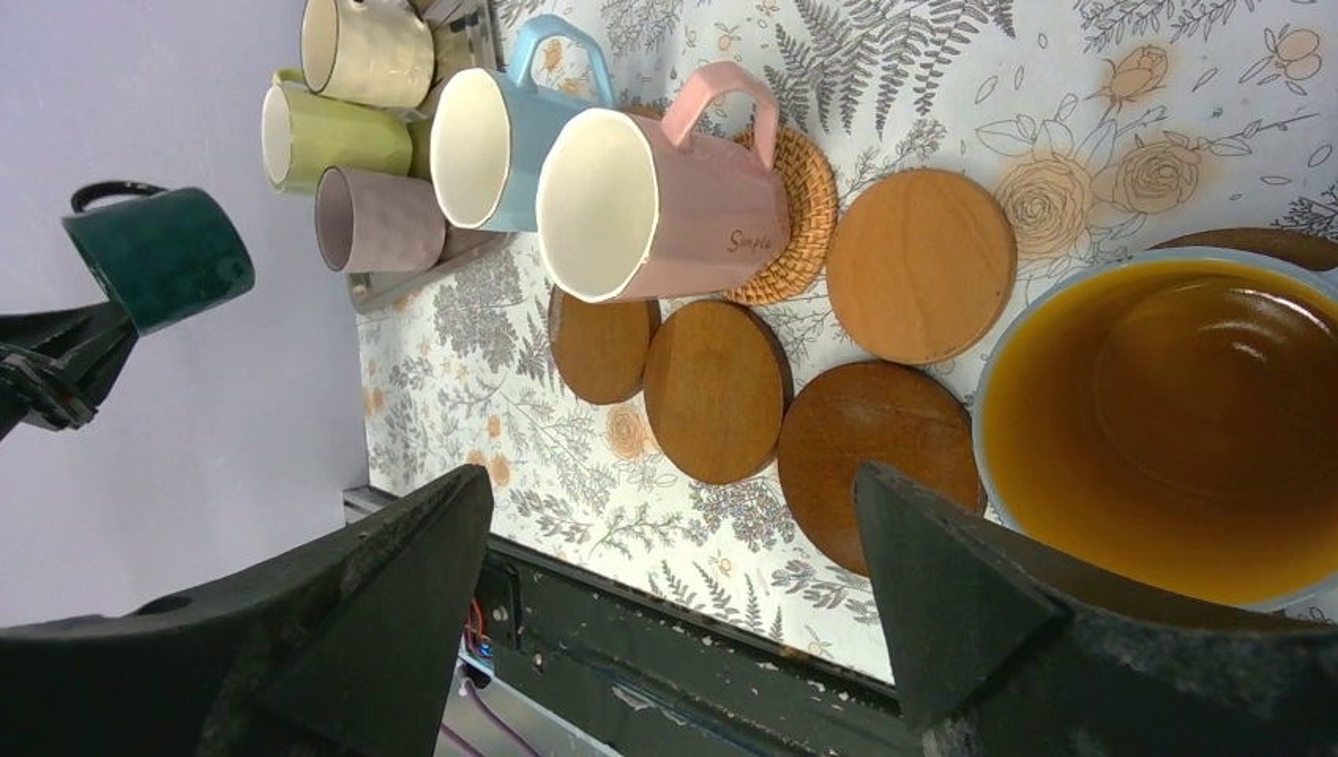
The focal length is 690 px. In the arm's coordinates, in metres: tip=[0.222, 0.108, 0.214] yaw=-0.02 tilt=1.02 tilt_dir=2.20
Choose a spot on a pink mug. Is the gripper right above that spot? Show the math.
Pink mug: at (661, 213)
Spot straight below the gripper: (1013, 384)
Error right in the image ≈ -0.095 m
Error up in the image ≈ 0.071 m
Image right, in the arm's axes = (cos(yaw), sin(yaw)) = (cos(-0.02), sin(-0.02)) = (1.000, -0.020)
Image up, in the arm's axes = (-sin(yaw), cos(yaw)) = (0.020, 1.000)
Move = error right · image right + error up · image up = -0.095 · (1.000, -0.020) + 0.071 · (0.020, 1.000) = (-0.094, 0.073) m
Goal = tip + move = (0.222, 0.108) + (-0.094, 0.073) = (0.128, 0.181) m
Distance to move = √((-0.094)² + 0.073²) = 0.119 m
Lined up (within 0.02 m)? 0.119 ≥ 0.02, so no
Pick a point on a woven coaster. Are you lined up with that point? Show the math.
Woven coaster: at (783, 279)
Spot straight below the gripper: (1013, 384)
Error right in the image ≈ -0.117 m
Error up in the image ≈ 0.048 m
Image right, in the arm's axes = (cos(yaw), sin(yaw)) = (cos(-0.02), sin(-0.02)) = (1.000, -0.020)
Image up, in the arm's axes = (-sin(yaw), cos(yaw)) = (0.020, 1.000)
Move = error right · image right + error up · image up = -0.117 · (1.000, -0.020) + 0.048 · (0.020, 1.000) = (-0.116, 0.050) m
Goal = tip + move = (0.222, 0.108) + (-0.116, 0.050) = (0.106, 0.158) m
Distance to move = √((-0.116)² + 0.050²) = 0.126 m
Lined up (within 0.02 m)? 0.126 ≥ 0.02, so no
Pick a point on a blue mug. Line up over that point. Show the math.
Blue mug: at (504, 117)
Spot straight below the gripper: (1013, 384)
Error right in the image ≈ -0.224 m
Error up in the image ≈ 0.134 m
Image right, in the arm's axes = (cos(yaw), sin(yaw)) = (cos(-0.02), sin(-0.02)) = (1.000, -0.020)
Image up, in the arm's axes = (-sin(yaw), cos(yaw)) = (0.020, 1.000)
Move = error right · image right + error up · image up = -0.224 · (1.000, -0.020) + 0.134 · (0.020, 1.000) = (-0.221, 0.138) m
Goal = tip + move = (0.222, 0.108) + (-0.221, 0.138) = (0.001, 0.246) m
Distance to move = √((-0.221)² + 0.138²) = 0.261 m
Lined up to begin with (within 0.02 m)? 0.261 ≥ 0.02, so no
